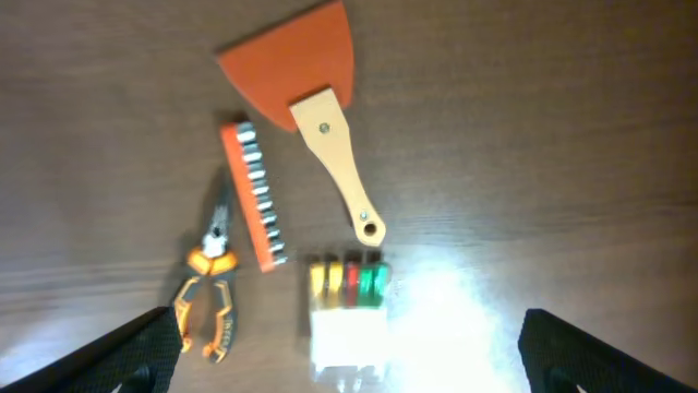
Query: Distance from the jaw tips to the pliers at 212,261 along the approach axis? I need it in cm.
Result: 16.1 centimeters
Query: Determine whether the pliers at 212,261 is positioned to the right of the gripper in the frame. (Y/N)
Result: N
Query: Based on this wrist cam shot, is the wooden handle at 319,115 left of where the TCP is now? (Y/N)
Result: Y
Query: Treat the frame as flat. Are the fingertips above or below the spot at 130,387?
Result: above
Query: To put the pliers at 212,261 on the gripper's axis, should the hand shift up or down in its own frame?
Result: down
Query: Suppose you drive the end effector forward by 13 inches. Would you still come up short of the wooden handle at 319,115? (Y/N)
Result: N
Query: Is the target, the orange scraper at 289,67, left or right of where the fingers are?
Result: left
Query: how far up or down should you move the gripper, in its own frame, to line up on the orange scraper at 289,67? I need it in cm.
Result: 4.9 centimeters up
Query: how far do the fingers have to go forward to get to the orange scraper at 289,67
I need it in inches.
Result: 7.8 inches
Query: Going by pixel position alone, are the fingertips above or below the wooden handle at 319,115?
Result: below
